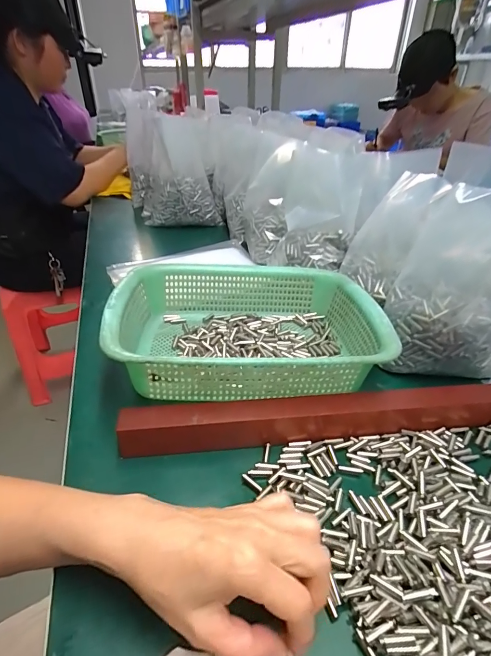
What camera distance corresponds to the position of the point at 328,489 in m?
0.303

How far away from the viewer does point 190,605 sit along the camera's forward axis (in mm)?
193

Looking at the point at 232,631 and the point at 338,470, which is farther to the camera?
the point at 338,470

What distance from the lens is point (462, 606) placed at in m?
0.224

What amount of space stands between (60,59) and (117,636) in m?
1.235

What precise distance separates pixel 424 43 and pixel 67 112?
1832 mm

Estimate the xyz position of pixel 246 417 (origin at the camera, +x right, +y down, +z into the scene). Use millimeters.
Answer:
(1, 81, 324)

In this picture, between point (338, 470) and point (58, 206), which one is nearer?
point (338, 470)

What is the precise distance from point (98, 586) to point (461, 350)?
39.3 cm

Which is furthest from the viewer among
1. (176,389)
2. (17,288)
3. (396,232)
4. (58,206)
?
(17,288)

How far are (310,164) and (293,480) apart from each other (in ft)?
1.682

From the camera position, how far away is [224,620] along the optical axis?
0.197 m

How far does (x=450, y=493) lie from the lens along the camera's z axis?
0.298 metres

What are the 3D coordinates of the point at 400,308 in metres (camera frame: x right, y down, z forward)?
(0.177, -0.022, 0.410)

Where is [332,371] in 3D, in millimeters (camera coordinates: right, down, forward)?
(86, 42, 353)

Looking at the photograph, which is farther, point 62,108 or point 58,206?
point 62,108

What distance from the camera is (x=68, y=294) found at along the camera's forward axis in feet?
3.942

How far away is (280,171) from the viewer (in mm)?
650

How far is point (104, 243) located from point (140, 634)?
69.6 centimetres

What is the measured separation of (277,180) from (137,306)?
37.2cm

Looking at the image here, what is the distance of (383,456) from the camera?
1.079 ft

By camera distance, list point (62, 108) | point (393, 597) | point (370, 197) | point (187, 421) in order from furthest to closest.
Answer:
point (62, 108)
point (370, 197)
point (187, 421)
point (393, 597)

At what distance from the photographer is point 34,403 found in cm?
141.1
